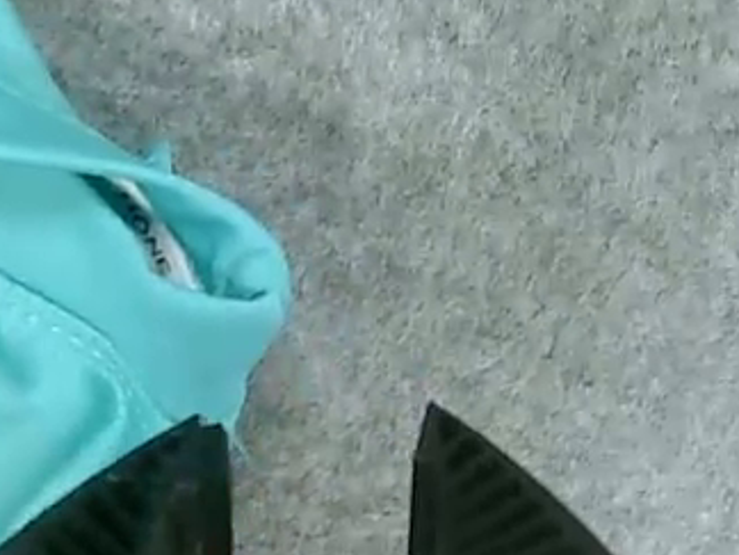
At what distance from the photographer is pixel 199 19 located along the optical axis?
0.187 meters

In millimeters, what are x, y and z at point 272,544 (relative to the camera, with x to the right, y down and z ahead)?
(-21, 57, 220)

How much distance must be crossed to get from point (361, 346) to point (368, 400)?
0.013 m

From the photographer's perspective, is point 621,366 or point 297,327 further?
point 621,366

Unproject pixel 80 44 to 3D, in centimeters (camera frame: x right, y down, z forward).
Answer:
(-5.0, -4.0, 17.8)

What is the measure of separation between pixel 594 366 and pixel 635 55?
71mm

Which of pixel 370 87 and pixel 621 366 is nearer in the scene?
pixel 370 87

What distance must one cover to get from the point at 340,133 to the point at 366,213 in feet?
0.057

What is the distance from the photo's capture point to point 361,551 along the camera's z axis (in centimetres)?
23.1

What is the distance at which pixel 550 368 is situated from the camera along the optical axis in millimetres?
244

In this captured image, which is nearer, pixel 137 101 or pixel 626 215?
pixel 137 101

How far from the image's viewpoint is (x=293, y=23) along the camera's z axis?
0.195m

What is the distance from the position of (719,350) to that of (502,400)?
6.4 centimetres

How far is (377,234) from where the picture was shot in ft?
0.702

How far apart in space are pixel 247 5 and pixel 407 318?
0.240 feet

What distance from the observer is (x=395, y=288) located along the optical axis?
21.9cm

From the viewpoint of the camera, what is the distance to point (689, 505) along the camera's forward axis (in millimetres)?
275

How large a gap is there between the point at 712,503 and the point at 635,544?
26 millimetres

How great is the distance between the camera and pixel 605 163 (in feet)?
0.777

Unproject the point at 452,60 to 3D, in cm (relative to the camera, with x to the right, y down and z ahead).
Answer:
(1.7, -4.4, 21.3)

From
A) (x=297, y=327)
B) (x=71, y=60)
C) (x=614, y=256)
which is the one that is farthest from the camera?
(x=614, y=256)

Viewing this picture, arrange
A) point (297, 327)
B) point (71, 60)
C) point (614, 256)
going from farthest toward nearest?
1. point (614, 256)
2. point (297, 327)
3. point (71, 60)

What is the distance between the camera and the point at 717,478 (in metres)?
0.277
